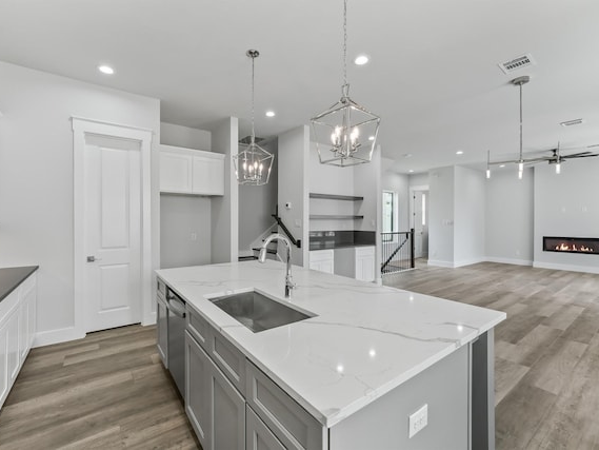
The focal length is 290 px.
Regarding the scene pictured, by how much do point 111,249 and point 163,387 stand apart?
6.35ft

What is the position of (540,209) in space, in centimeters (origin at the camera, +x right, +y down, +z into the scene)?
(672, -44, 837)

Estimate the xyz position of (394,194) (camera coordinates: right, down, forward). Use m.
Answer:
(3.10, -1.01, 9.65)

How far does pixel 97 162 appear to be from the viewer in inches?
132

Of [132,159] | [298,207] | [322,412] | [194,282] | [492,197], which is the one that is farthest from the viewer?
[492,197]

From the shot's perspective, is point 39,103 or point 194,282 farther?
point 39,103

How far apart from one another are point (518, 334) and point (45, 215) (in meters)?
5.66

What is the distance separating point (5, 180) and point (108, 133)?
1.11 metres

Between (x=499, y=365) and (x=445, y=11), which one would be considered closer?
(x=445, y=11)

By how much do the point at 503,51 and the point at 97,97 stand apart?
14.2 feet

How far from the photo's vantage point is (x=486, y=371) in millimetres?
1506

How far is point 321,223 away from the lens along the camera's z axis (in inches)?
246

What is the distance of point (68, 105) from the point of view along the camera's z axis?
3150 mm

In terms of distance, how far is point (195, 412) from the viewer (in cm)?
173

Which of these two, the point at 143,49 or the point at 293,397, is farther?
the point at 143,49

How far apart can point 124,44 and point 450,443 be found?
12.1 ft

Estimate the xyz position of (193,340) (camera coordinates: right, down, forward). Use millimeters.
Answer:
(-658, 713, 1748)

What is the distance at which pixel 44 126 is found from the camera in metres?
3.02

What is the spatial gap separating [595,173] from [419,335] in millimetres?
9531

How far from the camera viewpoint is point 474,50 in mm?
2748

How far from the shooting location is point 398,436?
103cm

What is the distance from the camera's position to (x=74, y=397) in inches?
85.4

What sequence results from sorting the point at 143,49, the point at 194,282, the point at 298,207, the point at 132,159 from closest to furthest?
the point at 194,282
the point at 143,49
the point at 132,159
the point at 298,207
